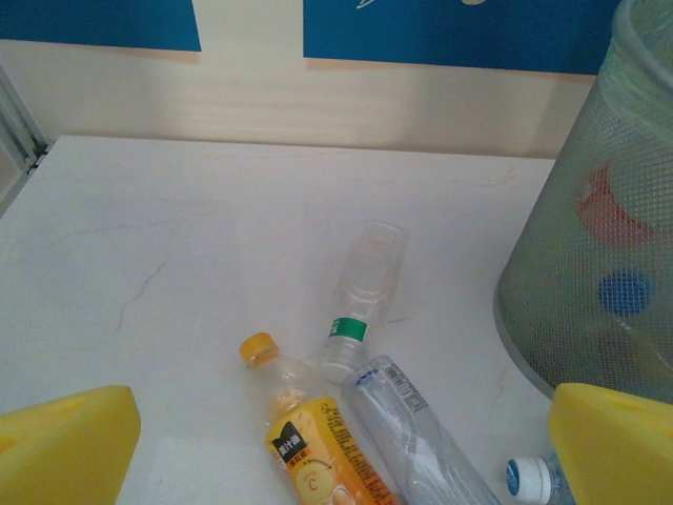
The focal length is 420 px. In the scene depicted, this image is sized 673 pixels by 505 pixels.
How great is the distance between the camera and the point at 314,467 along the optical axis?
0.917 ft

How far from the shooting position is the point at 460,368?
1.292 ft

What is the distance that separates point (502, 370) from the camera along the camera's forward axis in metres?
0.394

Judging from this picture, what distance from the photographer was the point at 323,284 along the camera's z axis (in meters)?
0.447

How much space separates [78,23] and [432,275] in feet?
1.644

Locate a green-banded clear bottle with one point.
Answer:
(363,300)

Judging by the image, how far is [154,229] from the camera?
1.582ft

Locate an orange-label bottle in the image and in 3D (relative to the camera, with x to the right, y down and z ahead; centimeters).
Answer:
[317,447], at (-1.4, 13.5, 28.5)

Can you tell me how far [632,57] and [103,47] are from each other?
1.776 ft

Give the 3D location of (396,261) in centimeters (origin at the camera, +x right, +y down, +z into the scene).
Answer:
(5.9, 0.9, 40.9)

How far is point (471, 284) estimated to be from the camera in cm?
45.9

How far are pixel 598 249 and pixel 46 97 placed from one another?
657mm

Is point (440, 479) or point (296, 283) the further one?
point (296, 283)

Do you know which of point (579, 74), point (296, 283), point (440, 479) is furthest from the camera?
point (579, 74)

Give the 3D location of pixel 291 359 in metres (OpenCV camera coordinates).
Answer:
(-0.038, 0.090, 0.347)

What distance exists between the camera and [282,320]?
41.6 cm

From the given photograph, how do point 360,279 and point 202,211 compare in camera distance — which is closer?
point 360,279

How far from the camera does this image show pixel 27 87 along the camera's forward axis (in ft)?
1.758

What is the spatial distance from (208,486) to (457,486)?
0.617ft
